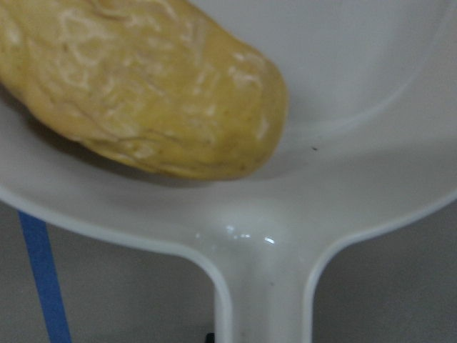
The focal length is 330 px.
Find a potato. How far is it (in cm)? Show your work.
Location: (143, 81)
Edge pixels: (8, 89), (285, 89)
Size in pixels = 285 - 8 = 277 px
Physical size ≈ 8.1 cm
Distance from the camera = focal length × physical size / size in pixels = 330 × 8.1 / 277 = 9.6 cm
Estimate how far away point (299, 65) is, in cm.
14.7
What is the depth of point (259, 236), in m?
0.12
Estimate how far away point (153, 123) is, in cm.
8.9
